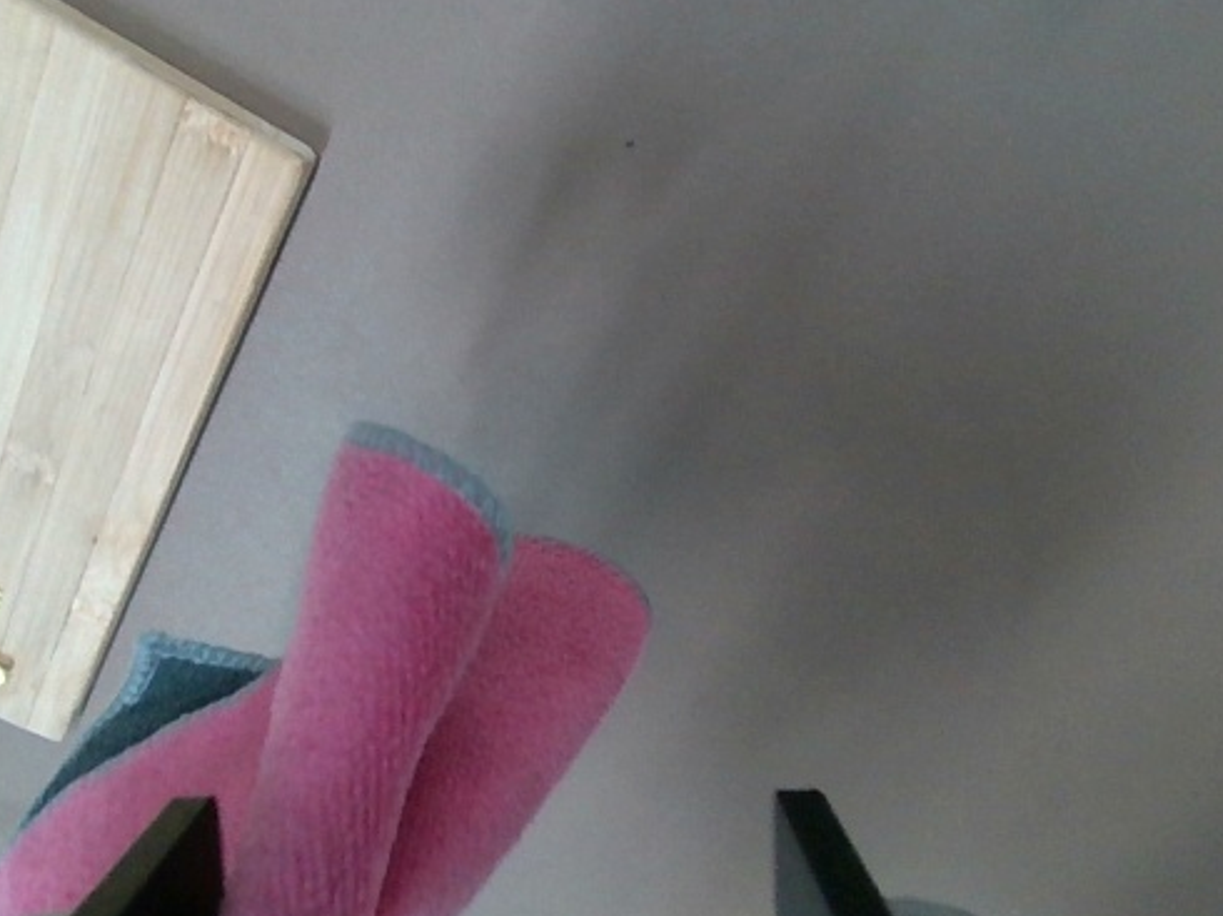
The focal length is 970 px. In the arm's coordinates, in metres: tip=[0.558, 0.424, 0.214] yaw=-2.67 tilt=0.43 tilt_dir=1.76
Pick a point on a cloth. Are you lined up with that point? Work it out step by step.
Cloth: pixel (378, 764)
Going straight down, the gripper lands at: (604, 325)
Error right in the image ~ -0.019 m
Error up in the image ~ 0.013 m, after correcting for the viewing angle (in raw pixels, the point is below the landing spot)
Image right, in the arm's axes = (cos(yaw), sin(yaw)) = (cos(-2.67), sin(-2.67)) = (-0.891, -0.454)
Image up, in the arm's axes = (-sin(yaw), cos(yaw)) = (0.454, -0.891)
Move = error right * image right + error up * image up = -0.019 * (-0.891, -0.454) + 0.013 * (0.454, -0.891) = (0.023, -0.003) m
Target = tip + move = (0.558, 0.424) + (0.023, -0.003) = (0.581, 0.421) m
Length of the move = sqrt(0.023**2 + (-0.003)**2) = 0.023 m
Lined up (within 0.02 m)? 0.023 >= 0.02, so no
